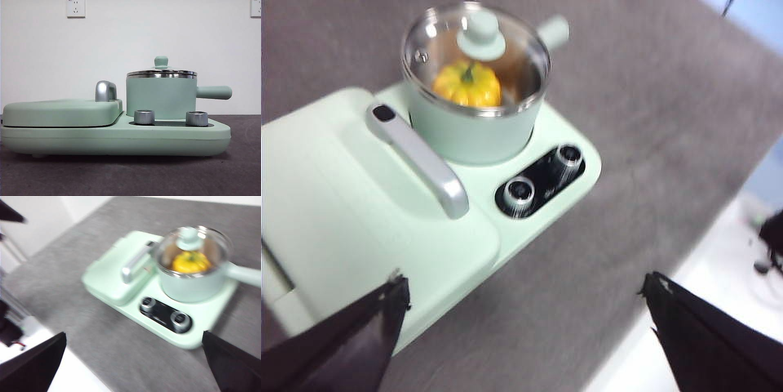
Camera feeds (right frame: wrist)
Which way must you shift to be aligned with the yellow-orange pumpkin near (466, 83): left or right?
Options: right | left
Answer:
left
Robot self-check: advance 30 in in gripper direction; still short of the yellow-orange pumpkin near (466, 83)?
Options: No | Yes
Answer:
No
